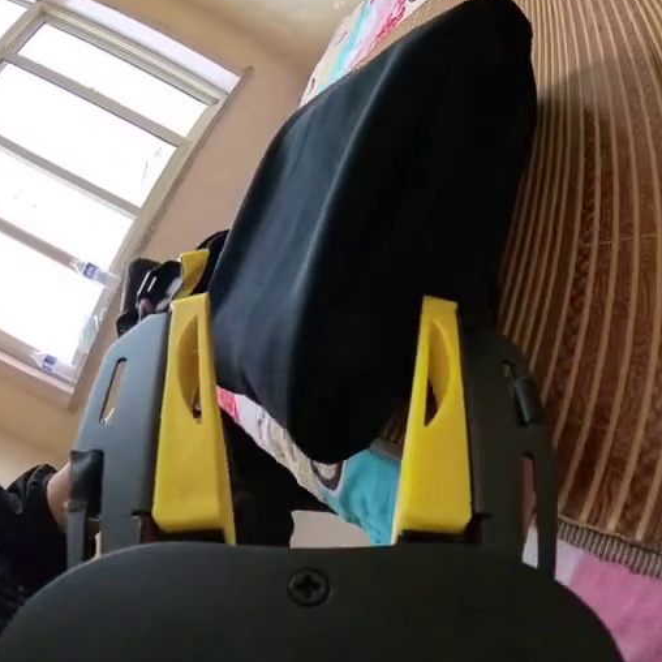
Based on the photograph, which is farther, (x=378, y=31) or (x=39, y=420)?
(x=39, y=420)

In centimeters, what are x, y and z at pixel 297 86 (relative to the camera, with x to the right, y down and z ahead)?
(-15.9, -125.6, 162.3)

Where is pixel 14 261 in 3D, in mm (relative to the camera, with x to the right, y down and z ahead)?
(-1398, -290, 1226)

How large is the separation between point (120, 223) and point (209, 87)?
33.68 inches

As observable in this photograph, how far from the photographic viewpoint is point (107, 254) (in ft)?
4.685

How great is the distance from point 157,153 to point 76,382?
1.130 metres

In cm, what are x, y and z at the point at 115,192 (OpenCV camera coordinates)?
(-99.9, -63.6, 143.4)

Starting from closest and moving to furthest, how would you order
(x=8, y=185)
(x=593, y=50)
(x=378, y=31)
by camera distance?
(x=593, y=50), (x=378, y=31), (x=8, y=185)

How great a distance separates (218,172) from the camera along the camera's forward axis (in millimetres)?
1498

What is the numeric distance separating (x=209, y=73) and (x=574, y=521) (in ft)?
6.826

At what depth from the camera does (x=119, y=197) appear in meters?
1.426

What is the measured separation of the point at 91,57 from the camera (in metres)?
1.327

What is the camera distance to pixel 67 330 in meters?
1.347

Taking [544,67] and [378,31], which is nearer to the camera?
[544,67]

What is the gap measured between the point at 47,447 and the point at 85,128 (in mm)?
1483

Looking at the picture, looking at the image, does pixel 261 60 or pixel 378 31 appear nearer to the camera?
pixel 378 31

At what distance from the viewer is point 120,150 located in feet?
4.703

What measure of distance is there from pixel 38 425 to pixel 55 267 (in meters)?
0.690

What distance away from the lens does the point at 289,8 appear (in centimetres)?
127.7

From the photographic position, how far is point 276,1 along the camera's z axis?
125.2 centimetres

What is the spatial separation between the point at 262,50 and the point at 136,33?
2.239ft

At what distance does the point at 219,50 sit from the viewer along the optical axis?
1434 millimetres

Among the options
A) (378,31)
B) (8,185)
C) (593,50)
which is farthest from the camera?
(8,185)
